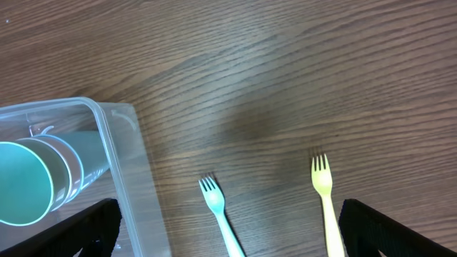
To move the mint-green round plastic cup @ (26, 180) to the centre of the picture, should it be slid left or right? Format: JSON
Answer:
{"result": "right"}
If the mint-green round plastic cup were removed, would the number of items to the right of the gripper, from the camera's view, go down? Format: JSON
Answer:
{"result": "no"}
